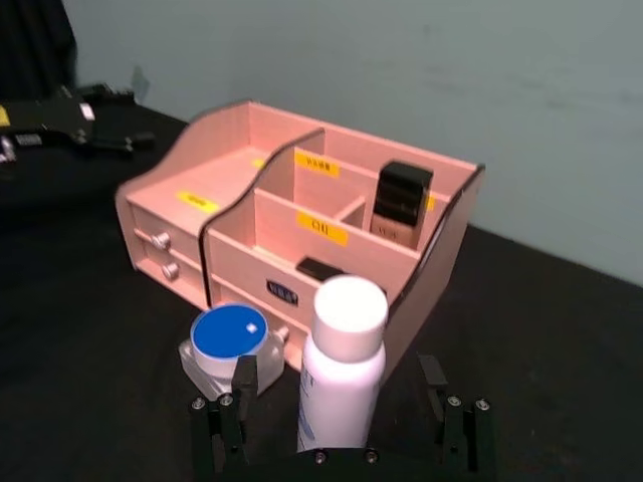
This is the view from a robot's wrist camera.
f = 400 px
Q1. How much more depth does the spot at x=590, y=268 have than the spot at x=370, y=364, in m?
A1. 0.260 metres

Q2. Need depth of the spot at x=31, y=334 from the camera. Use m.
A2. 0.332 metres

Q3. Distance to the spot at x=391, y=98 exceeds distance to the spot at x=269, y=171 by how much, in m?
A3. 0.168 metres

